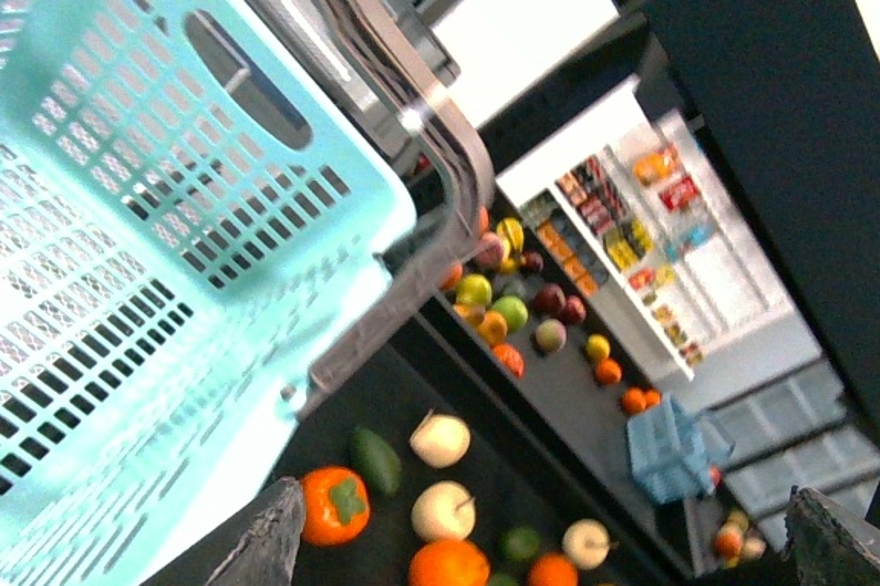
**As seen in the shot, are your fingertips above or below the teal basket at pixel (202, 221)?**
below

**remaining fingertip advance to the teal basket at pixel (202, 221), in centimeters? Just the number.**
38.3

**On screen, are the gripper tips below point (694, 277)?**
yes

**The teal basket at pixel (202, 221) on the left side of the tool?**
yes

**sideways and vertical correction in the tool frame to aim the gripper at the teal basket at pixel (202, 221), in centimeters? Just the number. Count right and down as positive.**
-22.6, 6.1

